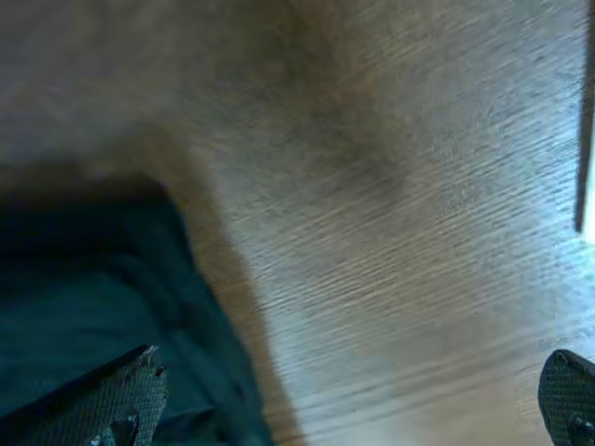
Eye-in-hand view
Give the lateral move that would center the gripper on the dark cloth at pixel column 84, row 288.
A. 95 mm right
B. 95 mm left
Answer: B. 95 mm left
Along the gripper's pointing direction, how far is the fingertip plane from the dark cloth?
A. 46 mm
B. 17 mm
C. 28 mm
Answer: A. 46 mm
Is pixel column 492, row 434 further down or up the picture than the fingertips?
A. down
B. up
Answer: A. down
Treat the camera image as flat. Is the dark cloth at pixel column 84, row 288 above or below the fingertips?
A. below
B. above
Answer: B. above
